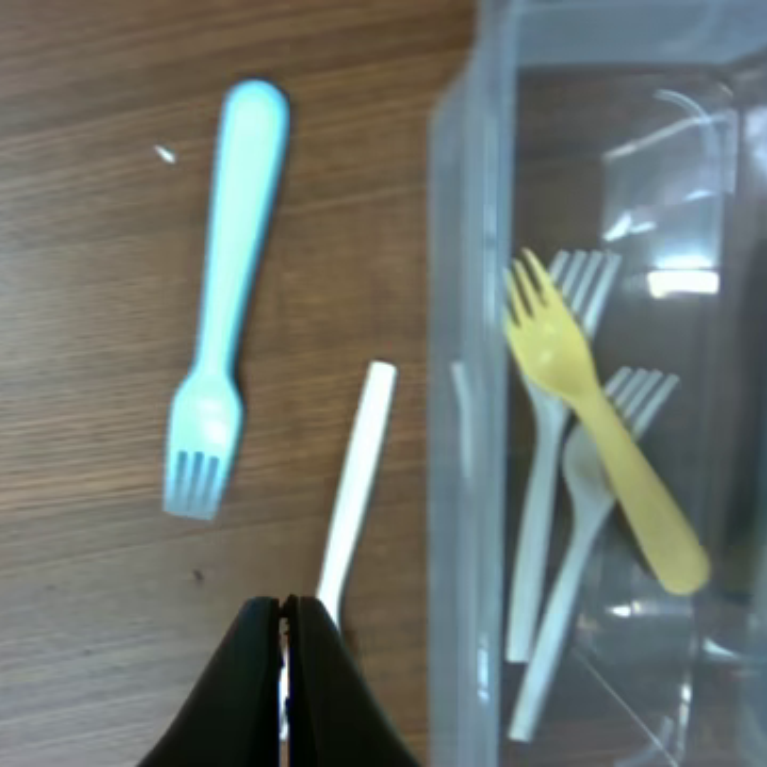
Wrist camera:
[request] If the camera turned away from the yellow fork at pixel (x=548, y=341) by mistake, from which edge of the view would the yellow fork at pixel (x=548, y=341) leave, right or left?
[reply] Right
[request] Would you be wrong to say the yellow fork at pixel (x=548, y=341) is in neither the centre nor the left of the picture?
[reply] No
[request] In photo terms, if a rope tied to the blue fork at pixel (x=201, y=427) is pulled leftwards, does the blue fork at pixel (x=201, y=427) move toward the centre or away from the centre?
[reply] Away from the centre
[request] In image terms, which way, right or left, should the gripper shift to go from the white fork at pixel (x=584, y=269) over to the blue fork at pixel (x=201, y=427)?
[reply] Left
